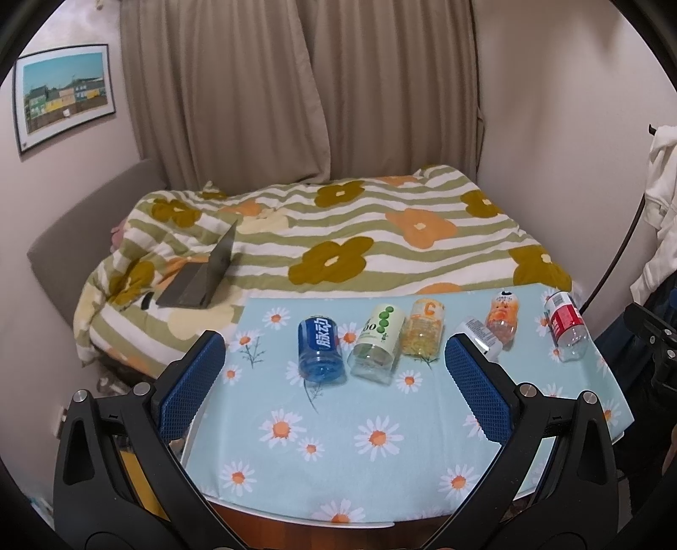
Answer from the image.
Pushing the laptop seen at (194, 287) to the plastic bottle seen at (372, 356) moves it, in depth from the camera, closer
Centring the laptop seen at (194, 287) horizontally in the photo means moving it to the right.
For the plastic bottle seen at (372, 356) to get to the laptop seen at (194, 287), it must be dragged across the image to the left.
